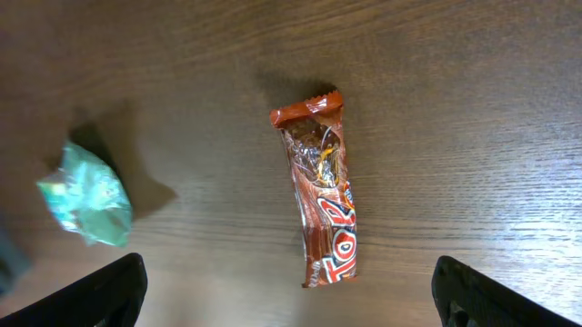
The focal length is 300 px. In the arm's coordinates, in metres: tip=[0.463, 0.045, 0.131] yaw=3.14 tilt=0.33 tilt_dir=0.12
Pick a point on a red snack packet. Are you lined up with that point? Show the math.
Red snack packet: at (307, 121)
Where the gripper would land: (351, 128)
Gap right in the image ≈ -0.026 m
Gap up in the image ≈ 0.010 m
Image right, in the arm's axes = (cos(yaw), sin(yaw)) = (cos(3.14), sin(3.14)) = (-1.000, 0.002)
Image up, in the arm's axes = (-sin(yaw), cos(yaw)) = (-0.002, -1.000)
Move = gap right * image right + gap up * image up = -0.026 * (-1.000, 0.002) + 0.010 * (-0.002, -1.000) = (0.026, -0.010) m
New position = tip + move = (0.463, 0.045) + (0.026, -0.010) = (0.489, 0.035) m
Distance to move = sqrt(0.026^2 + (-0.010)^2) = 0.028 m
Lined up (within 0.02 m)? 0.028 >= 0.02, so no
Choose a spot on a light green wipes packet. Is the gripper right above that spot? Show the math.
Light green wipes packet: at (87, 201)
Where the gripper would land: (351, 128)
Gap right in the image ≈ -0.246 m
Gap up in the image ≈ -0.094 m
Image right, in the arm's axes = (cos(yaw), sin(yaw)) = (cos(3.14), sin(3.14)) = (-1.000, 0.002)
Image up, in the arm's axes = (-sin(yaw), cos(yaw)) = (-0.002, -1.000)
Move = gap right * image right + gap up * image up = -0.246 * (-1.000, 0.002) + (-0.094) * (-0.002, -1.000) = (0.246, 0.094) m
New position = tip + move = (0.463, 0.045) + (0.246, 0.094) = (0.709, 0.139) m
Distance to move = sqrt(0.246^2 + 0.094^2) = 0.263 m
Lined up (within 0.02 m)? 0.263 >= 0.02, so no
